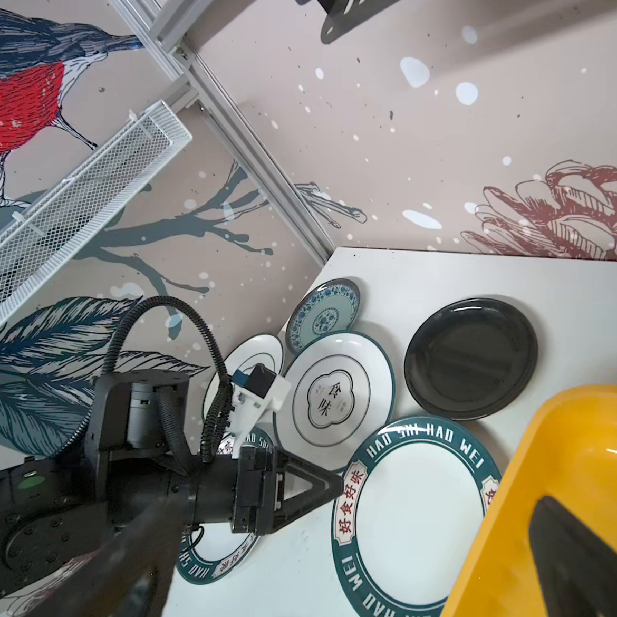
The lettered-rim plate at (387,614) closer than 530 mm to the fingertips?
Yes
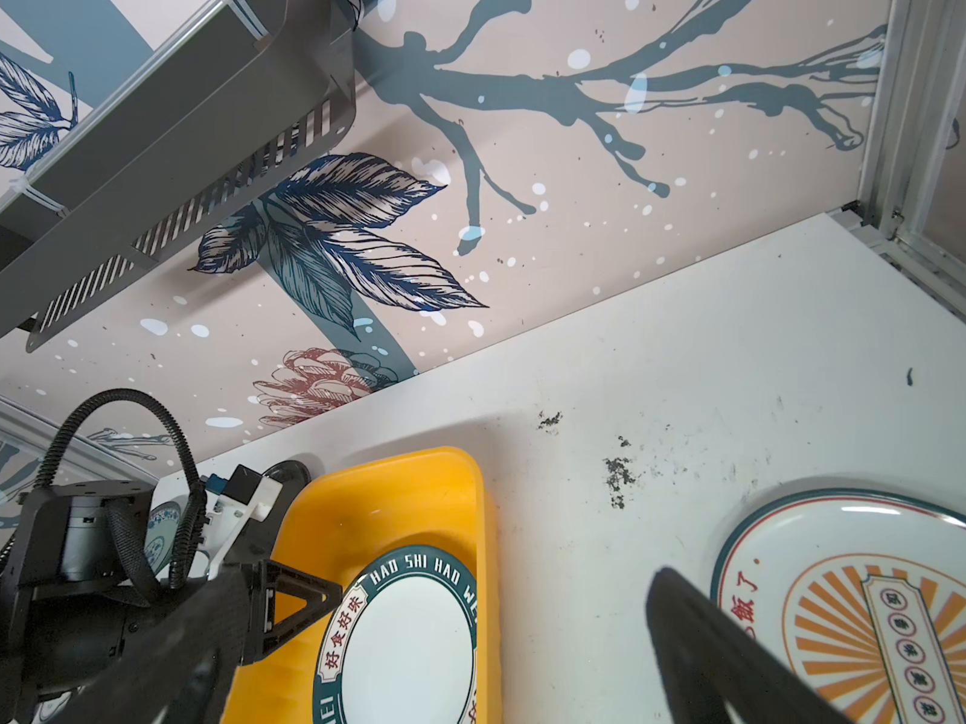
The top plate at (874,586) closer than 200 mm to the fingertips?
No
